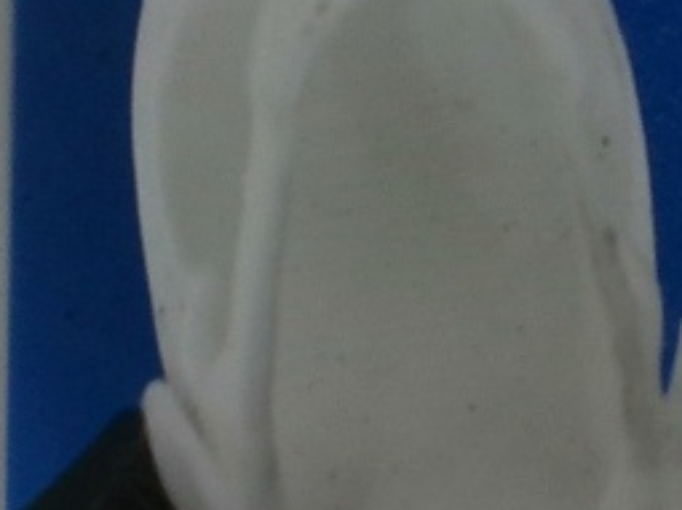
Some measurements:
### Along the viewing direction, how far away is the point at pixel (423, 236)?
11.6cm.

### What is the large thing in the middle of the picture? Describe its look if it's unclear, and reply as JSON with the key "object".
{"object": "pale grey-white rounded piece with raised ridges"}

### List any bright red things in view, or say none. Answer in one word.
None

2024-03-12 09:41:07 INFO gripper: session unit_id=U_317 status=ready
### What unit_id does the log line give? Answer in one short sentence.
The unit_id is U_317.

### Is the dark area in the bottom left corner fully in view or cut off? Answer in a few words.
Cut off by the edge

